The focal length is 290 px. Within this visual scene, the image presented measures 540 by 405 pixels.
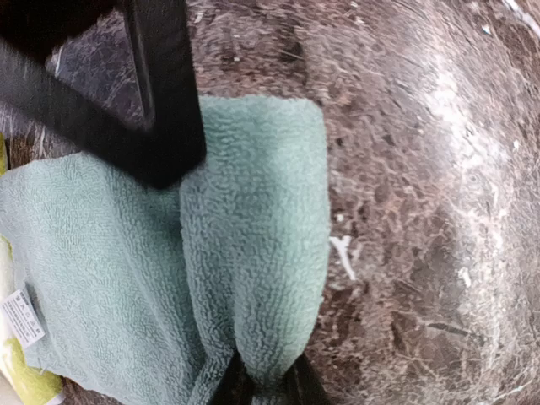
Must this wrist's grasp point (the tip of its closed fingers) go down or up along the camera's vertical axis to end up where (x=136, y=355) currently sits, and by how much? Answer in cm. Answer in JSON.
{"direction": "down", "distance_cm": 2.0}

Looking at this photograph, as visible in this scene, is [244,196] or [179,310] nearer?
[244,196]

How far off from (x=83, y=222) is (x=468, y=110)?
0.176 m

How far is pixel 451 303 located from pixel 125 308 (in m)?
0.138

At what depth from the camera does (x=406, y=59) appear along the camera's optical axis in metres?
0.087

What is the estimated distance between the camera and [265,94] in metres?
0.104

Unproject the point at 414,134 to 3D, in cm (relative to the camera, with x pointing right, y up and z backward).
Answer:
(5.2, 2.3, -8.7)

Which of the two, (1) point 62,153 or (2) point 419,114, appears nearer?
(2) point 419,114

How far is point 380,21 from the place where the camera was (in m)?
0.089

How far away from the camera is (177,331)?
0.101 m

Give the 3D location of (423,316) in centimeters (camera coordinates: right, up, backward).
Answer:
(5.7, -4.0, -8.6)

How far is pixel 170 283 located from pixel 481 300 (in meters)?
0.115

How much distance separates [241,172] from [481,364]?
0.373ft

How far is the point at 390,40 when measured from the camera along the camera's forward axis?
0.291 ft

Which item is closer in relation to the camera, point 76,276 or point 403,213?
point 403,213

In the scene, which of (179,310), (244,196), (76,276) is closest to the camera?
(244,196)

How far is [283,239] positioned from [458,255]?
0.204ft

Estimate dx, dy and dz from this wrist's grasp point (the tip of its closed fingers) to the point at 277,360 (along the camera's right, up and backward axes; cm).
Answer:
(0.2, 1.0, 1.9)

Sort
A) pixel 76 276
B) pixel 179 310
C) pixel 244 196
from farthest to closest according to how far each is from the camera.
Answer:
pixel 76 276
pixel 179 310
pixel 244 196

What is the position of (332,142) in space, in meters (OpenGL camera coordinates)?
(0.024, 0.021, -0.097)

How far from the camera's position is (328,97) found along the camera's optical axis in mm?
97

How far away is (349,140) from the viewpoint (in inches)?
3.73

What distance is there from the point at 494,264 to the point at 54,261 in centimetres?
21.2

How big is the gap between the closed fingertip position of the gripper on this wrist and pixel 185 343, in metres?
0.033

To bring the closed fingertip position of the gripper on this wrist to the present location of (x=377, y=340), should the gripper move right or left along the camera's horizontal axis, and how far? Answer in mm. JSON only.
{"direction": "right", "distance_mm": 39}

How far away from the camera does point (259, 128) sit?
0.241 ft

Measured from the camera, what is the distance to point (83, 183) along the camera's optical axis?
127mm
